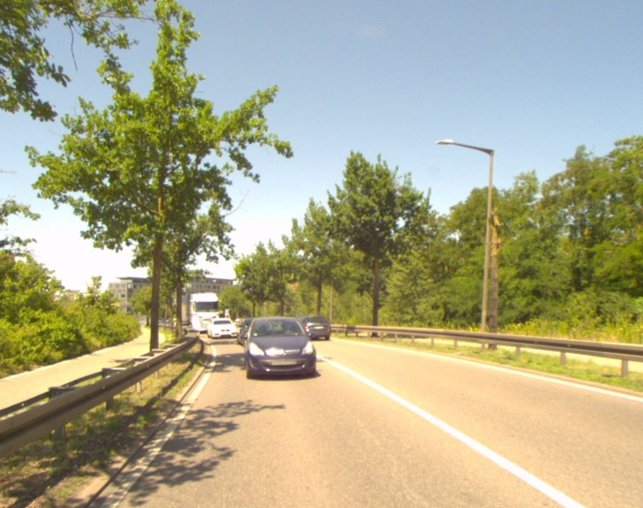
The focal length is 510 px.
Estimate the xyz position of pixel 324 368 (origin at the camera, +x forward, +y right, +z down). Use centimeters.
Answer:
(1505, 5, 342)

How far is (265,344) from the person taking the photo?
12051 mm

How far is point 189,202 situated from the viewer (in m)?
14.6

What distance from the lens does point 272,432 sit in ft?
22.8

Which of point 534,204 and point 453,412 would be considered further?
point 534,204

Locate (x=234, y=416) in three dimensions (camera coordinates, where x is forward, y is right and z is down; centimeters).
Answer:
(812, -145, 267)

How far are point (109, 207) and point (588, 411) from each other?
13.6 meters

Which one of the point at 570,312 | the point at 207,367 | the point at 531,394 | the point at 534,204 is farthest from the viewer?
the point at 534,204

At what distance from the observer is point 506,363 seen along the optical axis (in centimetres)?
1397

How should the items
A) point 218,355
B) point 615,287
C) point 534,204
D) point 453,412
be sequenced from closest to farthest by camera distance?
1. point 453,412
2. point 218,355
3. point 615,287
4. point 534,204

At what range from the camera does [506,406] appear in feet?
28.1

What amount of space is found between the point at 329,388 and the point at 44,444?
23.8 ft

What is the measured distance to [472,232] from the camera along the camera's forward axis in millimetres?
39339

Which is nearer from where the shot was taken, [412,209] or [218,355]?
[218,355]

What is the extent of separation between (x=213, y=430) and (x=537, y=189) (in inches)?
1380

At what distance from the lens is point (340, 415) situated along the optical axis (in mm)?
8088

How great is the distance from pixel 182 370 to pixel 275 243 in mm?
38065

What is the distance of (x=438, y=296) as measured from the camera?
44329 millimetres

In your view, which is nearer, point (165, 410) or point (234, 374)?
point (165, 410)

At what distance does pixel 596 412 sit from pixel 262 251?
149 feet

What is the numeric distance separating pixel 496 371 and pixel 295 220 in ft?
99.7

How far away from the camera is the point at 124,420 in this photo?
7265 millimetres

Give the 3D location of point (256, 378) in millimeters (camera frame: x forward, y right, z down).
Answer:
(11572, -1547, 2883)
